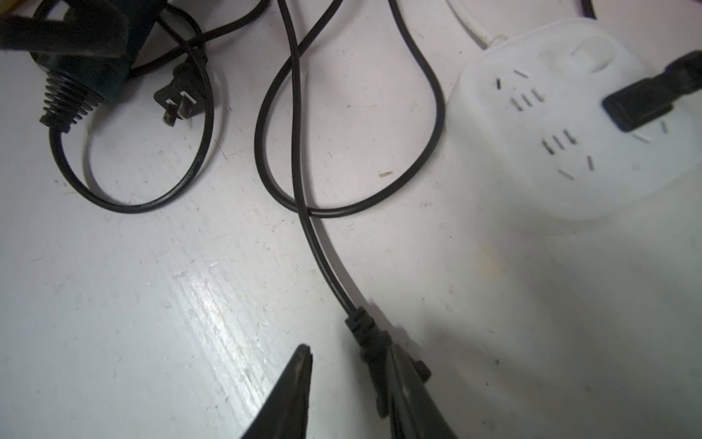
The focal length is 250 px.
To reach the black plug, which way would the power strip need to slide across the image, right or left?
(A) left
(B) right

(A) left

In the image, to move the power strip to the black plug, is the direction down or up?
(A) down
(B) up

(A) down

